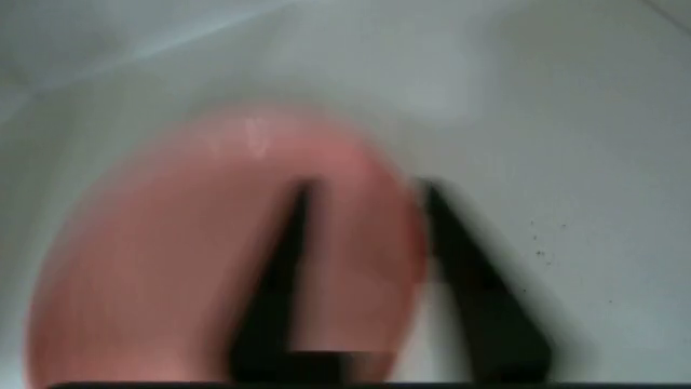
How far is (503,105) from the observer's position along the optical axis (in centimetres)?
20.5

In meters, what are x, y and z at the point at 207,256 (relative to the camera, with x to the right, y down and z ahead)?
(-0.067, 0.030, 0.175)

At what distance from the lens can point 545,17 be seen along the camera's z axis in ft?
0.604

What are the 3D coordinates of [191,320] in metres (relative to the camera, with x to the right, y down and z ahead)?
(-0.071, 0.059, 0.166)

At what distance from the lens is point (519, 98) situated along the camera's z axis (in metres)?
0.204

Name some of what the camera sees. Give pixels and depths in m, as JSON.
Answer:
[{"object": "red plate", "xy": [162, 269], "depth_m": 0.181}]

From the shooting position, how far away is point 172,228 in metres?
0.188

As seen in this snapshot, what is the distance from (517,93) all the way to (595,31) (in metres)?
0.046

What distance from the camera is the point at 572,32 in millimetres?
171

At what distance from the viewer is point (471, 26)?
0.215 metres

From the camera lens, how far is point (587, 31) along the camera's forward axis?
0.553 feet

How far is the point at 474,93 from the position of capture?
0.687 ft
